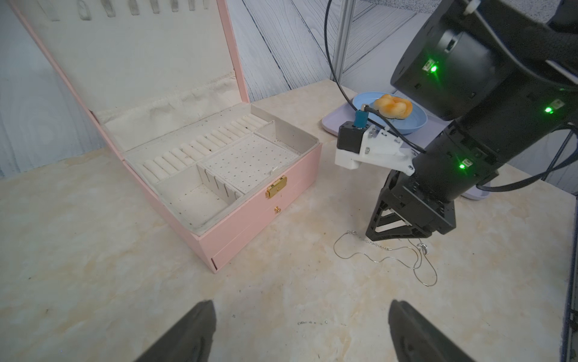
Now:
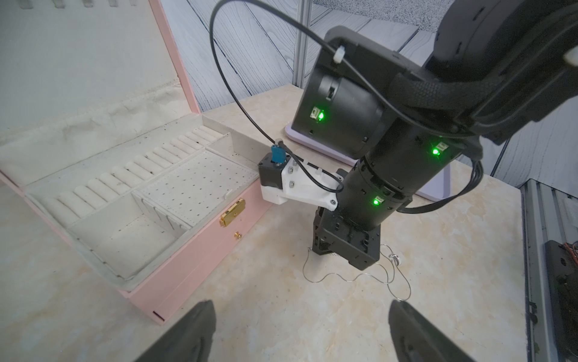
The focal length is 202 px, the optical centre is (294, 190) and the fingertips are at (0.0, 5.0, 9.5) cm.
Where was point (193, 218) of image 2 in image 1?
[245, 187]
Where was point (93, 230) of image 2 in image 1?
[168, 191]
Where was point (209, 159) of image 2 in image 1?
[257, 141]
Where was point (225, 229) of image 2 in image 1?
[268, 201]
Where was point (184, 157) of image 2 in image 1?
[236, 139]
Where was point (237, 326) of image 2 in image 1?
[274, 283]
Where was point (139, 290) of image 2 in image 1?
[206, 236]
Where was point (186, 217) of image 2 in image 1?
[240, 186]
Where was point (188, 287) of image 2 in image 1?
[236, 245]
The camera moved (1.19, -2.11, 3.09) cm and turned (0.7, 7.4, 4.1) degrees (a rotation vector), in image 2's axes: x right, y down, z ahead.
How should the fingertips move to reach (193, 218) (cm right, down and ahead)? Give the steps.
Match in image 1: (245, 187)
Lens distortion: small, but non-square pixels can throw off triangulation
Depth ≈ 20.8 cm
Right of the camera ≈ -10.5 cm
Down from the camera ≈ 2.7 cm
Offset = (right, down, depth) - fingertips = (-10.5, 2.7, 20.8) - (0.0, 5.0, 9.5) = (-10.5, -2.3, 11.3) cm
Between the fingers? no
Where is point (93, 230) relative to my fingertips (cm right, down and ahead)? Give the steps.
Match in image 1: (168, 191)
Lens distortion: small
With the camera's turn undone = (168, 191) rotated by (-0.7, -7.4, -4.1) degrees = (129, 205)
Parallax in x = 129 - 93 = 36 px
Pixels from centre = 129 - 294 = -165 px
Depth = (focal length * move right - pixels from centre * move ahead) / parallax = (202 * 1.19 - (-165) * 3.09) / 36 = (240.38 - (-509.85)) / 36 = 750.23 / 36 = 20.8 cm
Right of the camera ≈ -20.8 cm
Down from the camera ≈ 3.8 cm
Offset = (right, down, depth) - fingertips = (-20.8, 3.8, 20.8) - (0.0, 5.0, 9.5) = (-20.8, -1.2, 11.3) cm
Between the fingers? no
